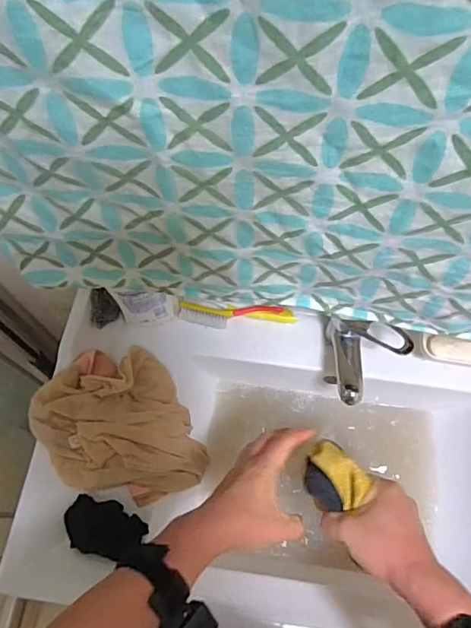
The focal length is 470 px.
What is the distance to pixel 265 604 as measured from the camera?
0.604 m

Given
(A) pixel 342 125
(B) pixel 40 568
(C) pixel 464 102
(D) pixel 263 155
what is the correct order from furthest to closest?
(B) pixel 40 568, (D) pixel 263 155, (A) pixel 342 125, (C) pixel 464 102

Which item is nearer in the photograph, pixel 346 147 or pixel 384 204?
pixel 346 147

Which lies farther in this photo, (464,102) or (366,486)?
(366,486)

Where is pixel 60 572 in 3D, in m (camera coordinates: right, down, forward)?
(-0.226, 0.334, 0.610)

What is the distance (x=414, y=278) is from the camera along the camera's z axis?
1.182 feet

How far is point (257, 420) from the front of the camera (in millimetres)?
797

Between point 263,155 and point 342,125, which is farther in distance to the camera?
point 263,155

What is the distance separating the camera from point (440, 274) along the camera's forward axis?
1.137 feet

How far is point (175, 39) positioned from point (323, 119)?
85 mm

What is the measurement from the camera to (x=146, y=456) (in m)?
0.649

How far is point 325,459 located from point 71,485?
0.350 metres

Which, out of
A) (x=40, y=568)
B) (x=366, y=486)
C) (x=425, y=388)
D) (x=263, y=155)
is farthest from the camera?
(x=425, y=388)

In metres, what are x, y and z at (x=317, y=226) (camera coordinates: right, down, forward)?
(0.057, -0.061, 0.332)

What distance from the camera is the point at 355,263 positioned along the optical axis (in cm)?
35.8

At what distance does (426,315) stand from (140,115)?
27.5cm

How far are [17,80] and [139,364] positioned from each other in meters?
0.509

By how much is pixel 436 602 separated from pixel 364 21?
0.445 meters

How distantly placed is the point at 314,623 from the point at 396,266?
1.576ft

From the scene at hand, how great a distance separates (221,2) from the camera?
20.8cm

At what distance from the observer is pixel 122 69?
239 millimetres

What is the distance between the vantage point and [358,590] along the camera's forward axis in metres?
0.604

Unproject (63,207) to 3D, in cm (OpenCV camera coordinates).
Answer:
(-12.7, -7.8, 35.0)
